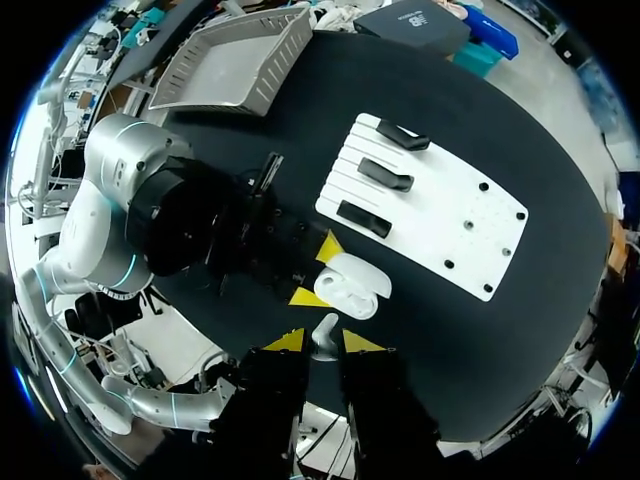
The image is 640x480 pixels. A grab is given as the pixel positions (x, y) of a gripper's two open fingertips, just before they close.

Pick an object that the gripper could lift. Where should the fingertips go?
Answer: [[395, 151], [407, 127]]

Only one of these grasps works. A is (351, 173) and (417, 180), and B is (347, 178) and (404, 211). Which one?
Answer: A

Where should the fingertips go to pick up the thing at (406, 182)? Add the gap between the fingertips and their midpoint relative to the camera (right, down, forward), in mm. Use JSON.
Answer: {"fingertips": [[377, 192], [391, 163]], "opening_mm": 43, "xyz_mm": [77, -94, 250]}

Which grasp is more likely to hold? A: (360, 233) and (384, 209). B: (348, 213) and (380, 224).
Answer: A

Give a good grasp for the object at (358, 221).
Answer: [[357, 232], [371, 203]]

